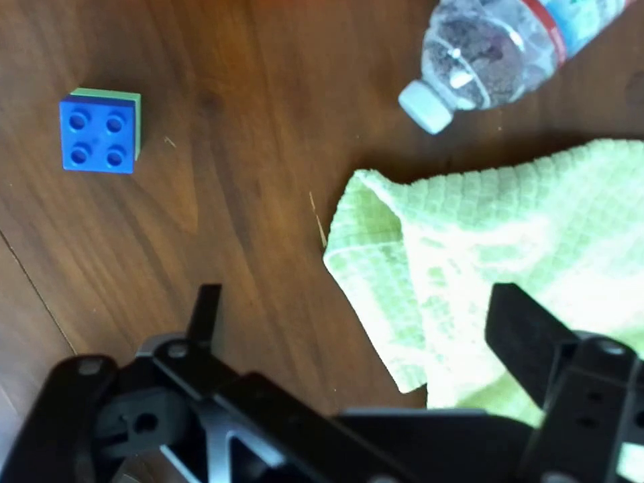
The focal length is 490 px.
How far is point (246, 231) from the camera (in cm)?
30.8
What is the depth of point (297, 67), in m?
0.268
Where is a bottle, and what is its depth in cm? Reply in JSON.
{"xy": [500, 42], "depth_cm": 21.6}
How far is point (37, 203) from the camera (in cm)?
28.3
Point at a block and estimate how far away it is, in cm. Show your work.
Location: (101, 113)
Endpoints: (60, 128), (140, 133)
Size in the image = √((140 - 60)² + (133 - 128)²) = 80 px
True size ≈ 3.6 cm
Depth = focal length × true size / size in the image = 490 × 3.6 / 80 = 22.1 cm
